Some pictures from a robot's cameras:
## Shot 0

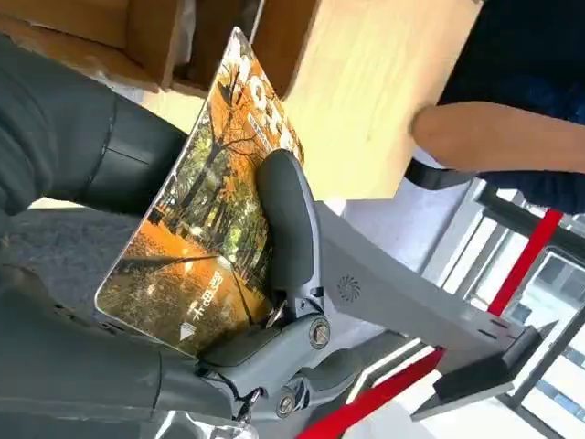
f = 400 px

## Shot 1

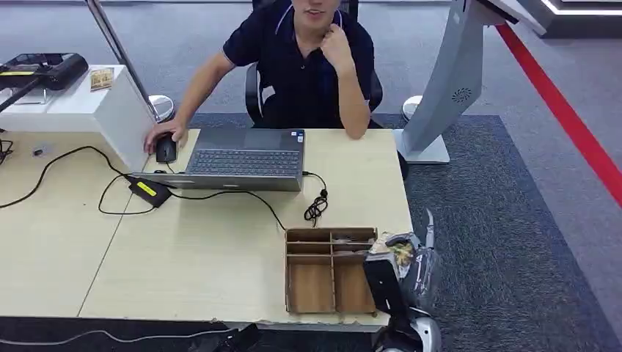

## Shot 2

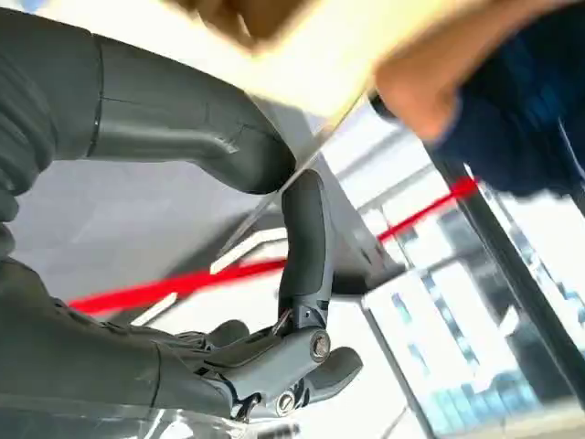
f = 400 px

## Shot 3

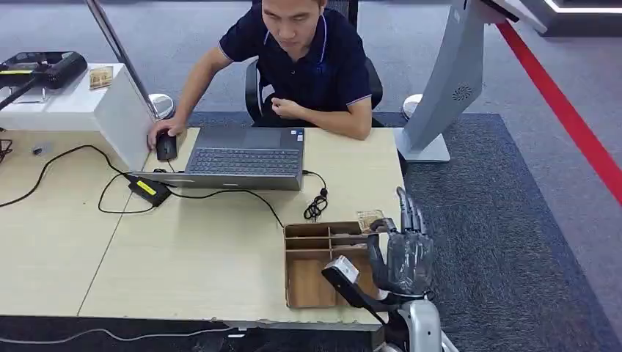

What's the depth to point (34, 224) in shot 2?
Approx. 188.0 cm.

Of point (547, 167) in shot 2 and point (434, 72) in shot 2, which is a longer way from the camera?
Point (547, 167) in shot 2.

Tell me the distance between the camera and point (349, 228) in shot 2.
Approx. 125.7 cm.

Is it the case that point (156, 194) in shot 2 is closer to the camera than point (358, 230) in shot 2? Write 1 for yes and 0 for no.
0

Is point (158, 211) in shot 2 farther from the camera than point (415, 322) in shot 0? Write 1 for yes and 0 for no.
1

